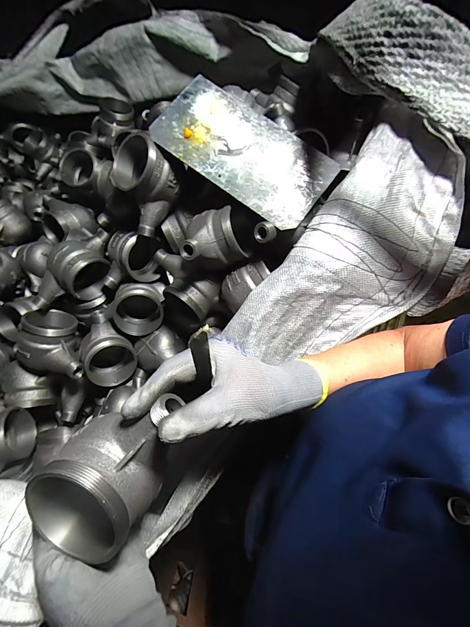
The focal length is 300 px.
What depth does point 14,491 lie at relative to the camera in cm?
29.2

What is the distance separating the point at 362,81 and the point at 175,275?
0.336 m

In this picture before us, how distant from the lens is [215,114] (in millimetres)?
412

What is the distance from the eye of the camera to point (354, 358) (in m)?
0.313

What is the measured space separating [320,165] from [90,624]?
498 millimetres

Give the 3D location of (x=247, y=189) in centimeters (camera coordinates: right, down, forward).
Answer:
(1.6, -16.5, 39.4)

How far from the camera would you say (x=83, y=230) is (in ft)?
2.047

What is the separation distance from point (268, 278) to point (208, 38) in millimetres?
514

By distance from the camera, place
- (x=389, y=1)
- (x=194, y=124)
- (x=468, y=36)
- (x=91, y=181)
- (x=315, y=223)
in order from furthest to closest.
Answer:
(x=91, y=181) > (x=194, y=124) > (x=315, y=223) > (x=389, y=1) > (x=468, y=36)

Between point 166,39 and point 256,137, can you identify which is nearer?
point 256,137

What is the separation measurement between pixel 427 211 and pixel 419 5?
19.6 cm

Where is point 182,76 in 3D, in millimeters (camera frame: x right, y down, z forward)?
(-112, -509, 637)

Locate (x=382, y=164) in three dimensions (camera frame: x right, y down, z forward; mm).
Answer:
(181, -184, 366)

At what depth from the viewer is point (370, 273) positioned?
1.148 ft

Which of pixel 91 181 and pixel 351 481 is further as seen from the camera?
pixel 91 181

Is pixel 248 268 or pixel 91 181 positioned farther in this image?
pixel 91 181

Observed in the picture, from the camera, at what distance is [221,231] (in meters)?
0.400

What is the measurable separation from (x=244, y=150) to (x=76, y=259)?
31.0 cm

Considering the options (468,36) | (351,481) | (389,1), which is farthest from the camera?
(389,1)

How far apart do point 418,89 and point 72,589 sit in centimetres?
45.6

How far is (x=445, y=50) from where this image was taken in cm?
22.9

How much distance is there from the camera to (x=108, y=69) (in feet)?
2.183

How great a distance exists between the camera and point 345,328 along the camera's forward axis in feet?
1.217
